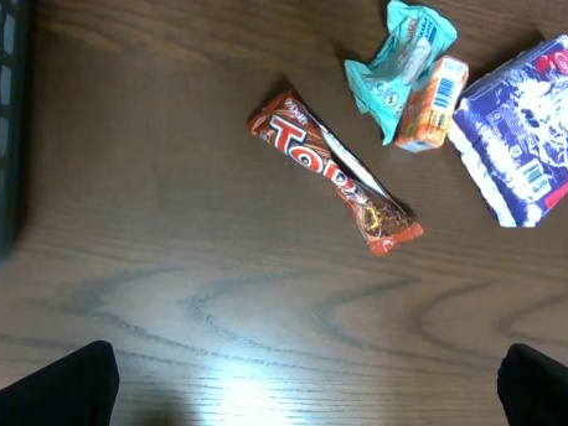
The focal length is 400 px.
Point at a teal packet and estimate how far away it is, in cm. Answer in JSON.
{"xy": [401, 67], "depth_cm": 33.7}
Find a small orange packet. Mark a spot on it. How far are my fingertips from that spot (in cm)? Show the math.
Where the fingertips would meet: at (301, 366), depth: about 9.5 cm
Small orange packet: at (433, 102), depth: about 32.9 cm
Forward = object depth - fingertip depth = 32.9 - 9.5 = 23.4 cm
Right of the fingertips: about 10.6 cm
Down from the fingertips: about -13.3 cm
Distance = sqrt(forward^2 + right^2 + down^2) = sqrt(23.4^2 + 10.6^2 + (-13.3)^2) = 28.9 cm
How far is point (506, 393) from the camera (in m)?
0.093
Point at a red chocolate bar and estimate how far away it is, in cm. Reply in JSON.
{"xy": [336, 175], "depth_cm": 34.6}
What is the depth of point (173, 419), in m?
0.355
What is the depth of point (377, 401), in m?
0.386
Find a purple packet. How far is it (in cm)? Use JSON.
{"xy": [538, 129], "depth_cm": 33.3}
